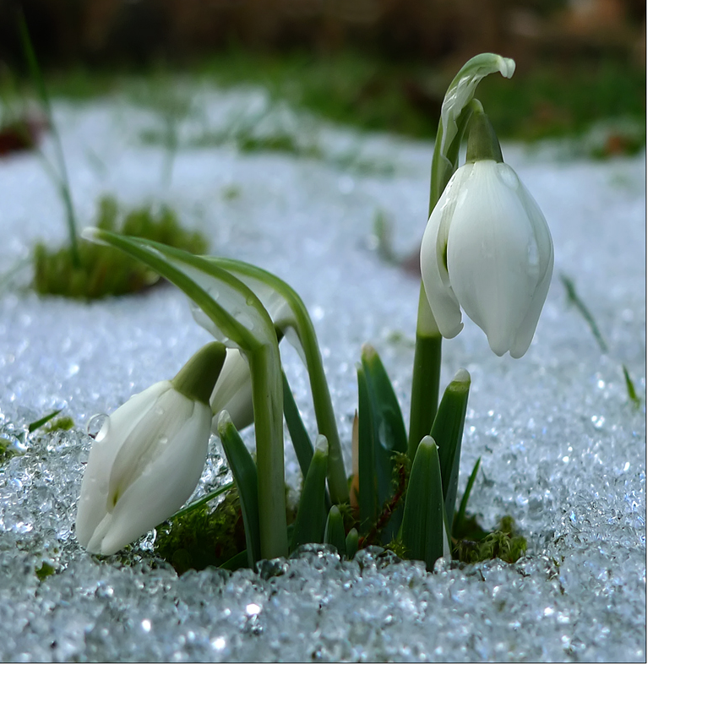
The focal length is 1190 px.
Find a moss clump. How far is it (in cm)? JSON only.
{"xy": [107, 259], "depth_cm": 30.6}
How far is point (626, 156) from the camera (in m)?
0.439
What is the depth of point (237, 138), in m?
0.435
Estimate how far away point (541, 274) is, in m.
0.179
